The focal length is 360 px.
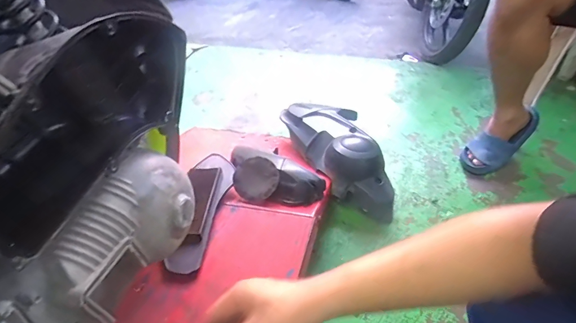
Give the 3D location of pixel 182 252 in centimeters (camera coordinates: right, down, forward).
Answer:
(-22.7, 19.9, 79.9)

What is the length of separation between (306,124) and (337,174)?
223mm

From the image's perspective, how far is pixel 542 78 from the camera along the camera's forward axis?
95.9cm

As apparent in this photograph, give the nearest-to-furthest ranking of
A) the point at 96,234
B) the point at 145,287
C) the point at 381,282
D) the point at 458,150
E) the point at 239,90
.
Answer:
the point at 381,282 → the point at 96,234 → the point at 145,287 → the point at 458,150 → the point at 239,90

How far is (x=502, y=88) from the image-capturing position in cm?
103.4

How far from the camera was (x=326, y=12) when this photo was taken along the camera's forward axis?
7.457 ft

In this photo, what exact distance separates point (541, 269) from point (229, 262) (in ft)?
2.008

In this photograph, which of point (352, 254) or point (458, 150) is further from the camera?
point (458, 150)

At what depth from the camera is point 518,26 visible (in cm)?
79.8

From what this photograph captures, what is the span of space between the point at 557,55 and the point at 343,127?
599 mm

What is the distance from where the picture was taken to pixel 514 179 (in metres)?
1.065

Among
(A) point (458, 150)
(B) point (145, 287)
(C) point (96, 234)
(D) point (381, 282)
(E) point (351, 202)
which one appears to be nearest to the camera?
(D) point (381, 282)

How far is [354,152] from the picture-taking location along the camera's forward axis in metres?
1.003

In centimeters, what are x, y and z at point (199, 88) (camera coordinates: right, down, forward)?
(-38.1, -31.6, 165.6)

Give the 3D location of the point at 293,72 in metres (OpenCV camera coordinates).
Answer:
(0.027, -0.378, 1.581)

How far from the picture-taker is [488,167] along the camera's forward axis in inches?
40.98

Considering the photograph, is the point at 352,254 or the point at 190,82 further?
the point at 190,82

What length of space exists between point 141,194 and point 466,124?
1.132 m

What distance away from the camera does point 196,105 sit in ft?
5.291

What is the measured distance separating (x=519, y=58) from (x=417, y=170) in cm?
41.1

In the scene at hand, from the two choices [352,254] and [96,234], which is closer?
[96,234]

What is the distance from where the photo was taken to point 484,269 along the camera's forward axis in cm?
32.7

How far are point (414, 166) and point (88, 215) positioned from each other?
94.5 cm
